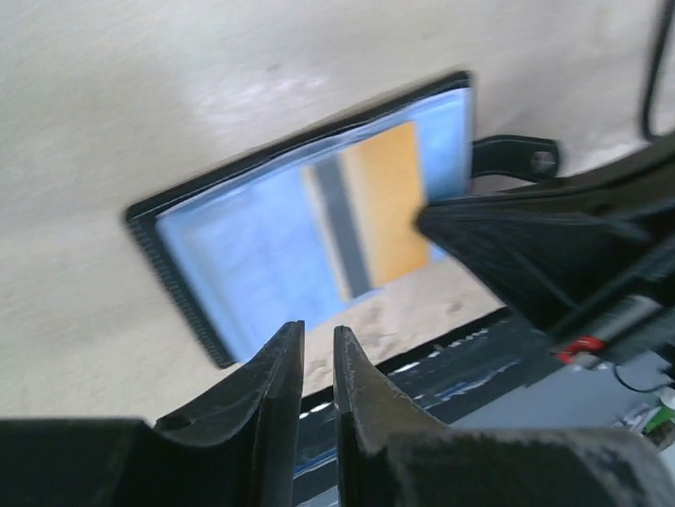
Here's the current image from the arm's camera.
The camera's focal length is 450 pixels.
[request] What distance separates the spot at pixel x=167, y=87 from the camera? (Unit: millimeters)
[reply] About 151 mm.
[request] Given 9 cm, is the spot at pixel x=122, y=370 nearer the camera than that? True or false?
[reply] False.
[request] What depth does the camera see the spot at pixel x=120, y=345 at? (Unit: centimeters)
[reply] About 20.1 cm.
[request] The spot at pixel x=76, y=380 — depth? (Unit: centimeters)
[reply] About 20.0 cm.
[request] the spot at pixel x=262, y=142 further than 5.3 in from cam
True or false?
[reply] True.
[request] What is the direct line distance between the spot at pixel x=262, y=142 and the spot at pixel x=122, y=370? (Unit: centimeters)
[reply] About 12.4 cm.
